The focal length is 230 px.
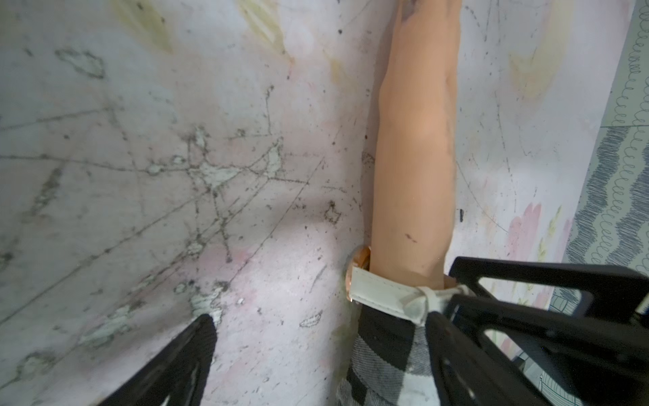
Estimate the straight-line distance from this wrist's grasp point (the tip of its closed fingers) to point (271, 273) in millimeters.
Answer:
37

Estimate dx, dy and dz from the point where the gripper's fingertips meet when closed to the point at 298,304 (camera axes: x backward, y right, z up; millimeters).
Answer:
(-36, -13, -7)

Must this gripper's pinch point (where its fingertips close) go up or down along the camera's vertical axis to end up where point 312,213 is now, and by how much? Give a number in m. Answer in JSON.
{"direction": "up", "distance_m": 0.043}

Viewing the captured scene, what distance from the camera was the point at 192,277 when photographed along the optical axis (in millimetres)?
99

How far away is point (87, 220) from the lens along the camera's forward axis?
78 millimetres

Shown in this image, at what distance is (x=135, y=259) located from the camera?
0.087 m

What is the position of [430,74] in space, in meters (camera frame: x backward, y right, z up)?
(-0.105, 0.051, 0.053)

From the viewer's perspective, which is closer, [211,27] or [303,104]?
[211,27]

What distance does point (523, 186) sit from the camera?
0.274 m

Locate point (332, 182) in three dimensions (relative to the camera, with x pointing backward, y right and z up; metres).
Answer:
(-0.128, 0.007, 0.008)

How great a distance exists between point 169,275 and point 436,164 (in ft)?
0.417

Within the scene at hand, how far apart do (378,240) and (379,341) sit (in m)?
0.052

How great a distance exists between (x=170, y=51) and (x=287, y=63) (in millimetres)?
45

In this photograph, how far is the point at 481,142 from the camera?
0.203m

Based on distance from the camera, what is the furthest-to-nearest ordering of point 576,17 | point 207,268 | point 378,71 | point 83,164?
point 576,17
point 378,71
point 207,268
point 83,164

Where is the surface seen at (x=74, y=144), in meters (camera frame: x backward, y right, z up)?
(-0.073, -0.079, 0.016)

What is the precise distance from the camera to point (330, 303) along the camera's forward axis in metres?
0.145

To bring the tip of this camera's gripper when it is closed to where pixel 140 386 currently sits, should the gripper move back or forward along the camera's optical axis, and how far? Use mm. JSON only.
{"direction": "back", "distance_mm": 34}

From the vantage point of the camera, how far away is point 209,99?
0.090m

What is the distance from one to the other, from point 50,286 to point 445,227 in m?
0.161

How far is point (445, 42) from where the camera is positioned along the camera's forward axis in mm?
106

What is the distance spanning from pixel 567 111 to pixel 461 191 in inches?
9.88

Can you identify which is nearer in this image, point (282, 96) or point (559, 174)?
point (282, 96)

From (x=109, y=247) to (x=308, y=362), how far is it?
0.405 ft

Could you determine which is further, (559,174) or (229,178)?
(559,174)

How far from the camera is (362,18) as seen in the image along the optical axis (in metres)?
0.117

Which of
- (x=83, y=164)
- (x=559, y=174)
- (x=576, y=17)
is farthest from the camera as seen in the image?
(x=559, y=174)
